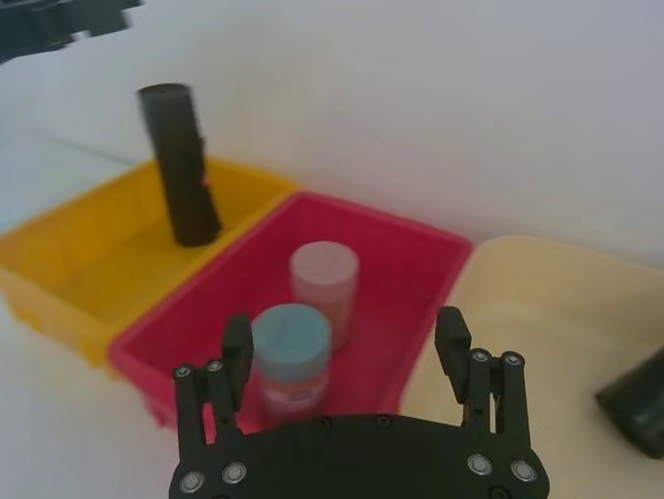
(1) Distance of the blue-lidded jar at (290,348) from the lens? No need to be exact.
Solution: 26 cm
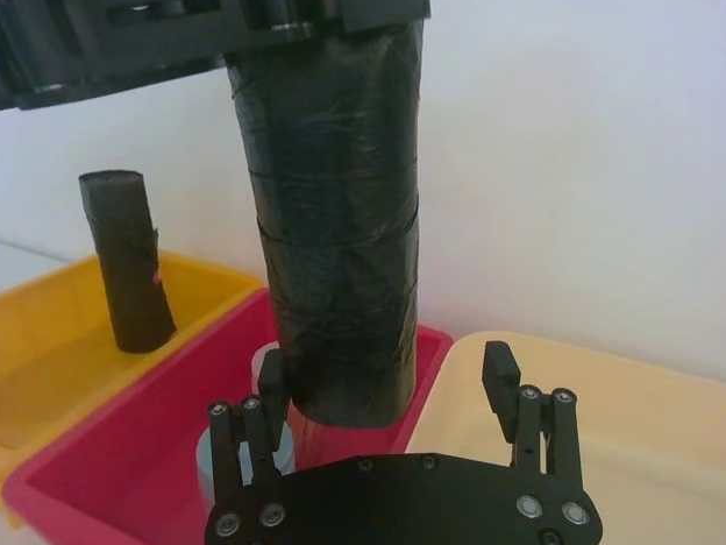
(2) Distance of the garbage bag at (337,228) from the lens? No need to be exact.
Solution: 11 cm
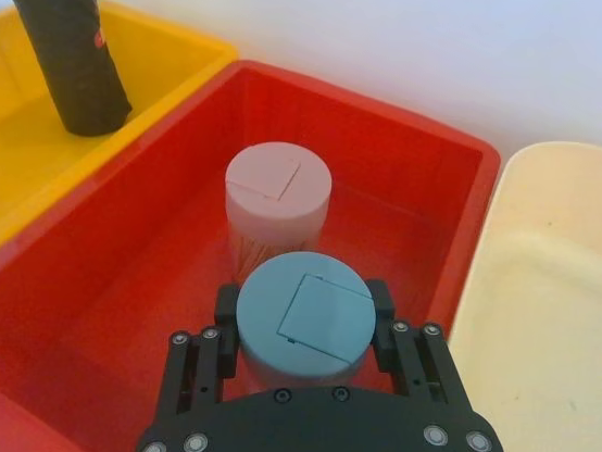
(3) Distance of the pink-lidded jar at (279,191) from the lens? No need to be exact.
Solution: 19 cm
